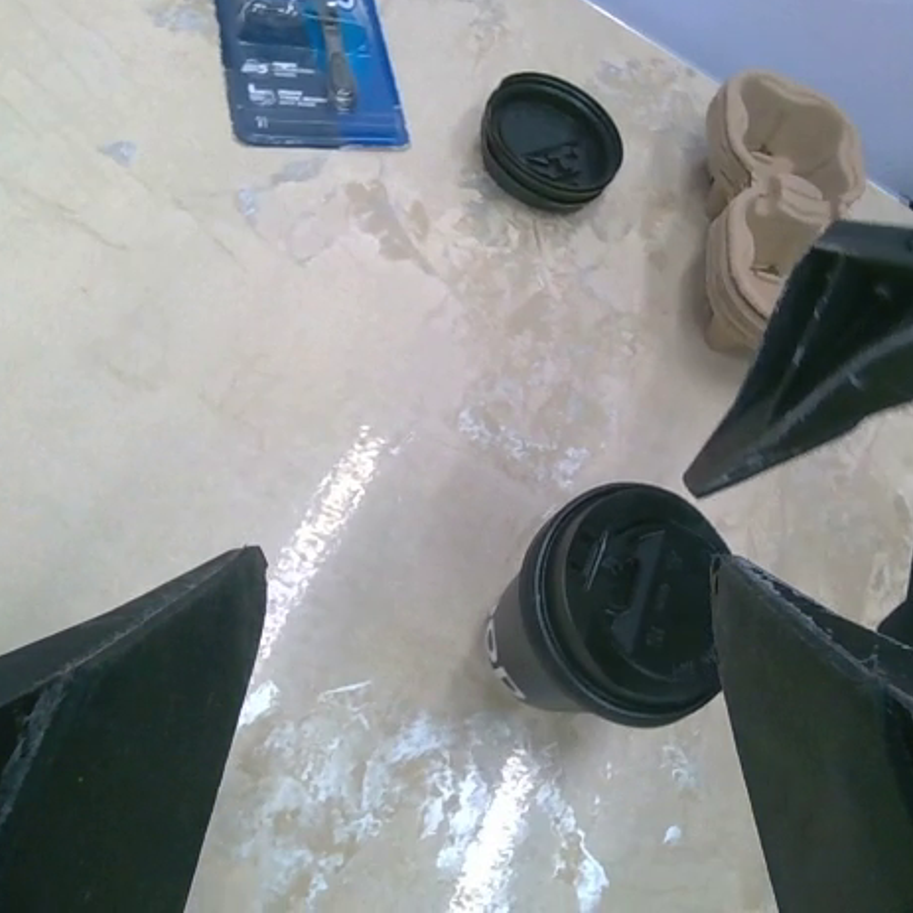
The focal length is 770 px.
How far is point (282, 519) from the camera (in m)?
0.364
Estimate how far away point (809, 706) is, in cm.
9.8
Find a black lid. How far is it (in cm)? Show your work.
Pixel: (551, 148)
Edge pixels: (488, 103), (608, 183)
Span in pixels = √((608 − 488)² + (183 − 103)²) = 144 px
Physical span ≈ 8.9 cm
Depth = focal length × physical span / span in pixels = 770 × 8.9 / 144 = 47.6 cm
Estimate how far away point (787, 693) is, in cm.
10.6
